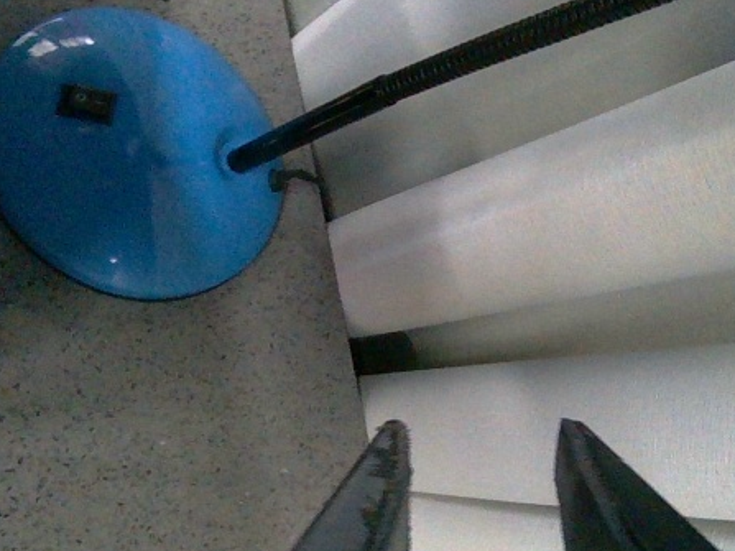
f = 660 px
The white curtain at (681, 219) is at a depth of 220 mm.
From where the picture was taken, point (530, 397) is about 292 mm away.
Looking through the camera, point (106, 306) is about 303 mm away.
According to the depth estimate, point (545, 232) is 265 mm from the camera.
